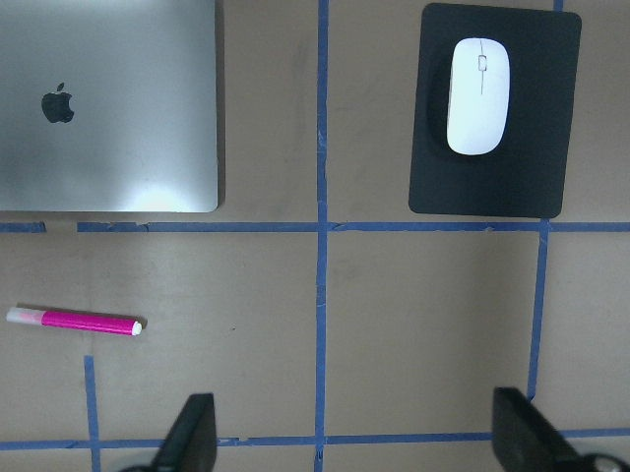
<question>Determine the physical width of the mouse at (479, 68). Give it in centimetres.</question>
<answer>5.8 cm or so.</answer>
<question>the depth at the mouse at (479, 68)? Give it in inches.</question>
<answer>Roughly 17.4 in.</answer>
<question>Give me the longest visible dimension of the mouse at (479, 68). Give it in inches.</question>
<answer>I'd say 4.4 in.</answer>
